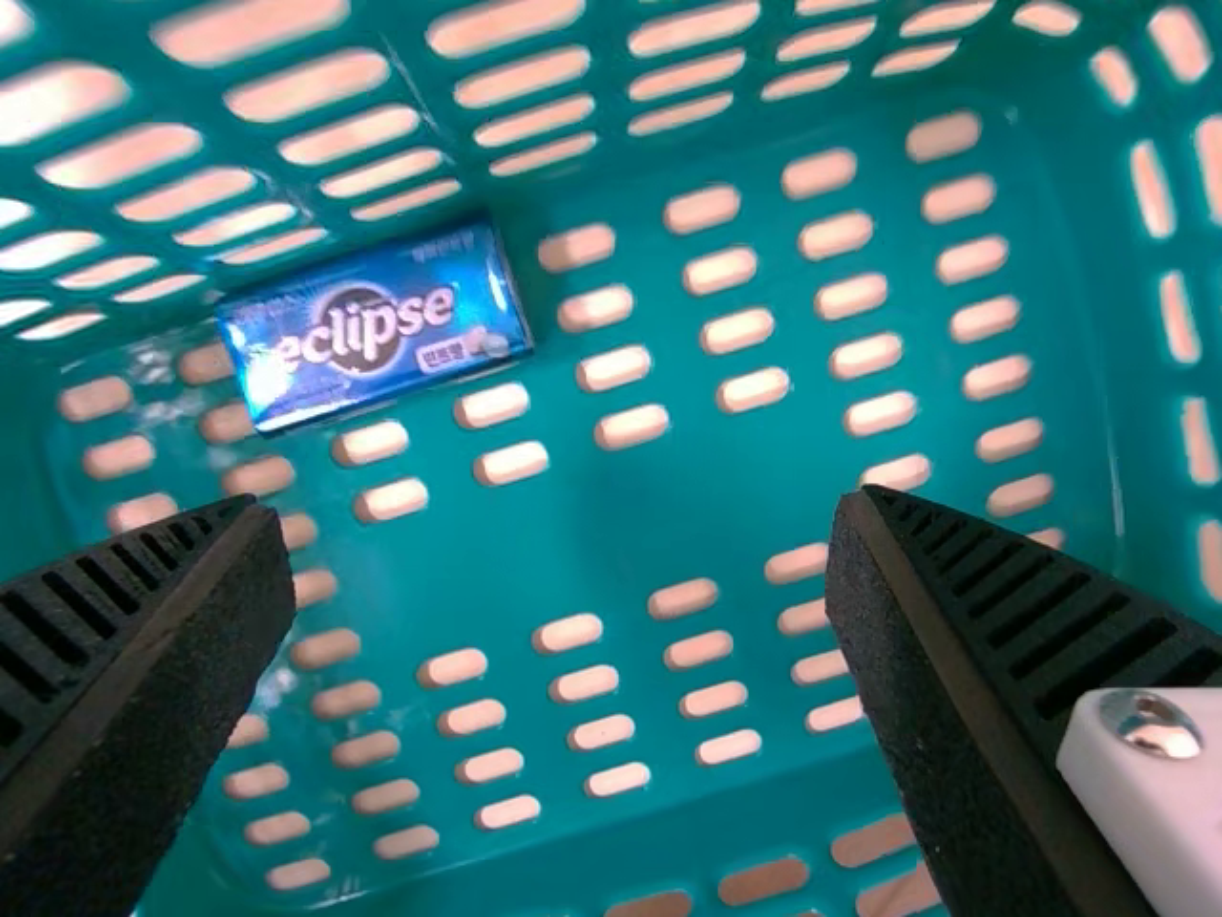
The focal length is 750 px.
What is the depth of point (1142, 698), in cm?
6.2
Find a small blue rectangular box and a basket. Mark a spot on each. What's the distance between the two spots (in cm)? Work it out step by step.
Small blue rectangular box: pixel (379, 323), depth ≈ 19.2 cm
Basket: pixel (833, 247), depth ≈ 21.4 cm
Offset across the image ≈ 12.7 cm
Depth offset = 21.4 − 19.2 = 2.2 cm
Straight-line distance = √(offset across the image² + depth offset²) = √(12.7² + 2.2²) = 12.9 cm
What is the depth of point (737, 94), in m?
0.175
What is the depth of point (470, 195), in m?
0.184
